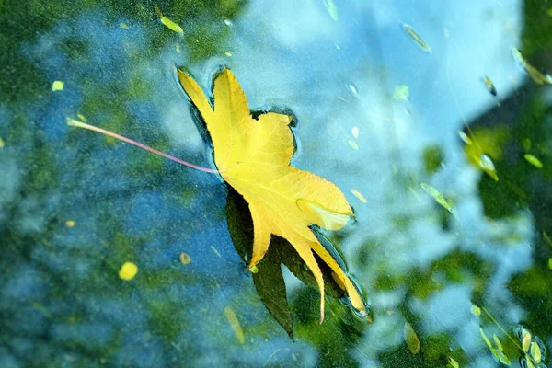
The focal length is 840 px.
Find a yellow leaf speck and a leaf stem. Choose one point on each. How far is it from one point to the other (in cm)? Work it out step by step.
Yellow leaf speck: pixel (235, 325), depth ≈ 32.3 cm
Leaf stem: pixel (135, 143), depth ≈ 33.7 cm
Offset across the image ≈ 8.2 cm
Depth offset = 33.7 − 32.3 = 1.4 cm
Distance = √(offset across the image² + depth offset²) = √(8.2² + 1.4²) = 8.3 cm
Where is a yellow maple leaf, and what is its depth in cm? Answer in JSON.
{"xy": [271, 178], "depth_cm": 34.0}
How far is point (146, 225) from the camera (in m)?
0.325
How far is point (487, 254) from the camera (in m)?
0.410
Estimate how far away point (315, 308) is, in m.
0.344
